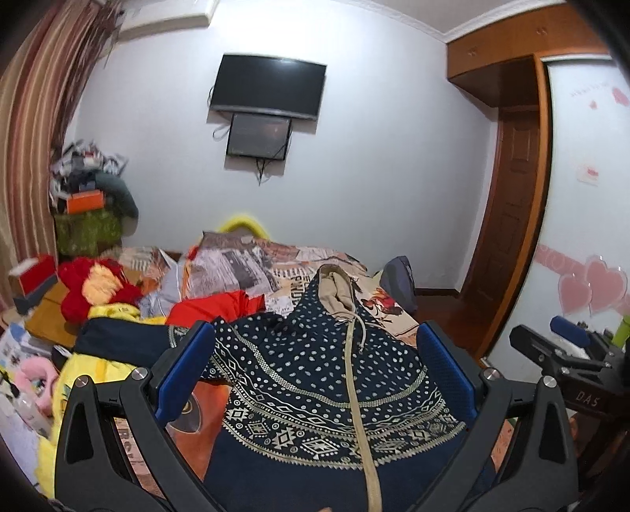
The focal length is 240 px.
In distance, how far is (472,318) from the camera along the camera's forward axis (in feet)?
5.944

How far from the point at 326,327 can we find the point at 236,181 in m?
1.294

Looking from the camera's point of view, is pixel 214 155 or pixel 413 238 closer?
pixel 214 155

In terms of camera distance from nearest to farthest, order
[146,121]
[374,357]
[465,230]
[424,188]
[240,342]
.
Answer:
[240,342] → [374,357] → [146,121] → [424,188] → [465,230]

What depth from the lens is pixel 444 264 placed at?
2080mm

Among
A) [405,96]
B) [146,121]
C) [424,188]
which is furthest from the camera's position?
[424,188]

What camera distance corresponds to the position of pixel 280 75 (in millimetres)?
1250

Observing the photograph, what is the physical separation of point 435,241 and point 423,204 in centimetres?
38.0

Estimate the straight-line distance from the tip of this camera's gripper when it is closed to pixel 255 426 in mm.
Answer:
300

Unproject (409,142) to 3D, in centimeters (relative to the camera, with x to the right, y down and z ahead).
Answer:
(72.1, -85.8, 161.8)

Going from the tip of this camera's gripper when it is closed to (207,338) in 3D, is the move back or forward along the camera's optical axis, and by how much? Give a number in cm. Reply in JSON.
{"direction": "back", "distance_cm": 2.7}

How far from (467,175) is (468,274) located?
3.144 feet

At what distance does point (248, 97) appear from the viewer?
1.270 meters

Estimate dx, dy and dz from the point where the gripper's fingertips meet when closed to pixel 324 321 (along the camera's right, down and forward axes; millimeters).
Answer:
(22, 132, 449)

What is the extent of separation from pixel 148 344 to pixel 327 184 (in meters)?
1.484

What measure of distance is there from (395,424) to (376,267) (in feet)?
5.554

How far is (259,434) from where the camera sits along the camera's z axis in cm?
27.9

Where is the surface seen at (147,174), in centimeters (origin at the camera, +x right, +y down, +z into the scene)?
(-120.5, -57.2, 135.6)

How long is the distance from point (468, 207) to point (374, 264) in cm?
108.6

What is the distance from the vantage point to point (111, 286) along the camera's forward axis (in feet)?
1.691

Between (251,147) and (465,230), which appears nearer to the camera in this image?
(251,147)

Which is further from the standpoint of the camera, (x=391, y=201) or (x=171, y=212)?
(x=391, y=201)

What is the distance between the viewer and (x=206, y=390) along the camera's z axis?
0.370 metres

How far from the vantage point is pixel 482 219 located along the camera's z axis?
6.210ft

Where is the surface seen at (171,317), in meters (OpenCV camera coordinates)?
(-0.355, 0.156, 0.505)

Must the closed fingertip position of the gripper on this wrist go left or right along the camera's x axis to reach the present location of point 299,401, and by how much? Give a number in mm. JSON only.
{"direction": "left", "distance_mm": 27}

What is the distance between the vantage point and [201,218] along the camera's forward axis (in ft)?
5.108
